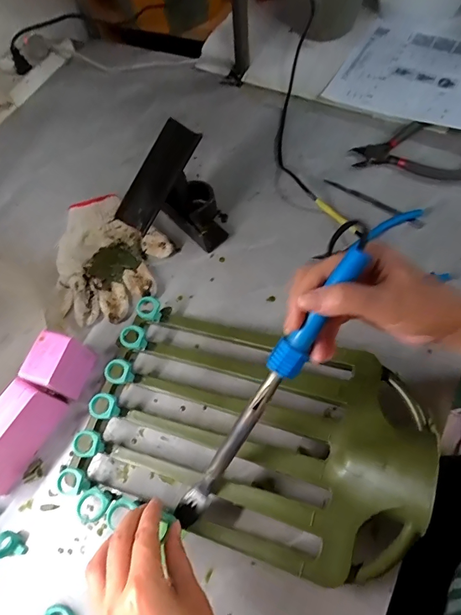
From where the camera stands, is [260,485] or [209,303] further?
[209,303]

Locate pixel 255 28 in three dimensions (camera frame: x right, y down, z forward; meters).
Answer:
(0.043, -0.483, 0.691)

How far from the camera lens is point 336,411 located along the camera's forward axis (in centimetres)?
40.8

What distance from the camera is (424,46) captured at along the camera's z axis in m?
0.68

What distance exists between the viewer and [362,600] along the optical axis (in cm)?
33.4

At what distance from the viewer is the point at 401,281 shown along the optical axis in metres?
0.28

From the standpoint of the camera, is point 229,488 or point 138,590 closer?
point 138,590

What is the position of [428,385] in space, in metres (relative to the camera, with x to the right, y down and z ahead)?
(0.206, 0.082, 0.416)

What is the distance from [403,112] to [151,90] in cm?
44.1

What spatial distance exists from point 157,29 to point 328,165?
52.3 centimetres

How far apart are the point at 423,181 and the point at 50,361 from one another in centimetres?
50.8

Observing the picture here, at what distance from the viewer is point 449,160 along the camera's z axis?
0.54 metres

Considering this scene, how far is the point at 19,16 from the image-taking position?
0.79 metres

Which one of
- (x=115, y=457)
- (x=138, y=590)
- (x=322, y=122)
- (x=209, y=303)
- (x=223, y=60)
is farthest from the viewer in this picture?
(x=223, y=60)

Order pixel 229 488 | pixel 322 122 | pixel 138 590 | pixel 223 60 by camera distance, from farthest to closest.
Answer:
pixel 223 60, pixel 322 122, pixel 229 488, pixel 138 590

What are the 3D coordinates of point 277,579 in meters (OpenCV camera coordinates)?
(0.042, 0.239, 0.351)

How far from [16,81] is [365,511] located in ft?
2.90

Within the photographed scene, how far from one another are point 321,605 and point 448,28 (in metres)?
0.83

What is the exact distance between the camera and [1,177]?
0.70m

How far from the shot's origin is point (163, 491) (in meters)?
0.40

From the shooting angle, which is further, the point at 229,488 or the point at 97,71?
the point at 97,71

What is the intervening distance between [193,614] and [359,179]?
51.2cm

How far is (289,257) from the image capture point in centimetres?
51.9
